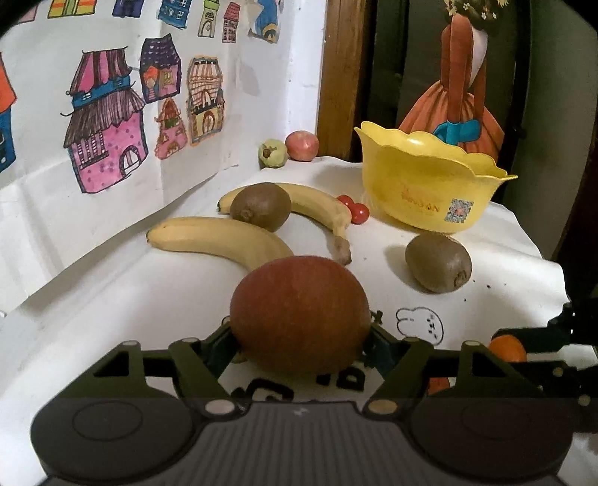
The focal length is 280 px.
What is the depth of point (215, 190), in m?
0.340
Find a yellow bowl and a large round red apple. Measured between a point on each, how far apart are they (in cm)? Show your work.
Yellow bowl: at (434, 186), depth ~ 24.8 cm
Large round red apple: at (299, 313), depth ~ 11.2 cm
Gap across the image ~ 16.5 cm
Depth gap = 24.8 - 11.2 = 13.6 cm
Straight-line distance = sqrt(gap across the image**2 + depth gap**2) = sqrt(16.5**2 + 13.6**2) = 21.4 cm
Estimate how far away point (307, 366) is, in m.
0.116
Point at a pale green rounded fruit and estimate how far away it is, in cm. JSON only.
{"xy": [273, 150], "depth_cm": 44.9}
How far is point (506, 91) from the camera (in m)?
0.730
